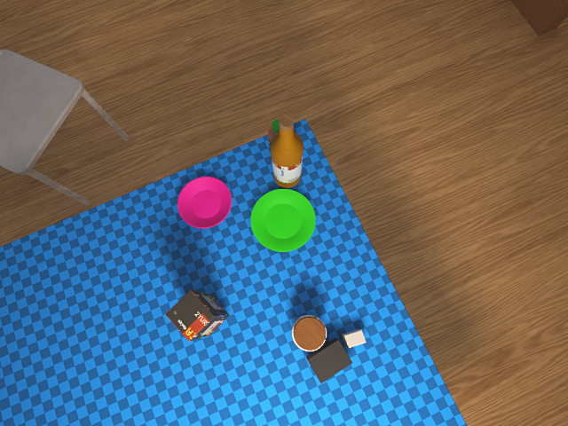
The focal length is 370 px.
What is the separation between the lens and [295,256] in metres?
0.956

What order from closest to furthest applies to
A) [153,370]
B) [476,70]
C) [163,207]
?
[153,370] < [163,207] < [476,70]

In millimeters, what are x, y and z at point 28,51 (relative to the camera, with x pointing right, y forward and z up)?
(-1431, 2051, 904)

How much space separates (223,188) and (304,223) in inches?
9.44

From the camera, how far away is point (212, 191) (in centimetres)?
100.3

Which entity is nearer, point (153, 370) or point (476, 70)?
point (153, 370)

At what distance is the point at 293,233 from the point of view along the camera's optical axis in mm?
968

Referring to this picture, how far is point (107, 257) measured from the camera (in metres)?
0.963

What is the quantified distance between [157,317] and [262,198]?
403mm

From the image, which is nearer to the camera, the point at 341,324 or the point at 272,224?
the point at 341,324

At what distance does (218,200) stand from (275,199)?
0.155 m

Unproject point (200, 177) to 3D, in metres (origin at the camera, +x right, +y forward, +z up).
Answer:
(-0.228, 0.993, 0.095)

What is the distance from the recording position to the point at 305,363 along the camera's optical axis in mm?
887

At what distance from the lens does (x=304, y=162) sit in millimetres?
1025

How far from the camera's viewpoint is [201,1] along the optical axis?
2.123 m

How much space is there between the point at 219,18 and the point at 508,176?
69.63 inches

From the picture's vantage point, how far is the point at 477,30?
203.9 centimetres

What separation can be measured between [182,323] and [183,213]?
334 mm

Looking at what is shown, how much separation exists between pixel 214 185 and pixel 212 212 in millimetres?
74

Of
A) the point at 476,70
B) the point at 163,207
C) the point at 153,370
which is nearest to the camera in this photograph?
the point at 153,370

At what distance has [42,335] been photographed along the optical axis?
0.915 meters

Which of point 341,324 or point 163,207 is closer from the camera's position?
point 341,324

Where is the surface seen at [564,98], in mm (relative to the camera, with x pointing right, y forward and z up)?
(1474, 1919, 603)
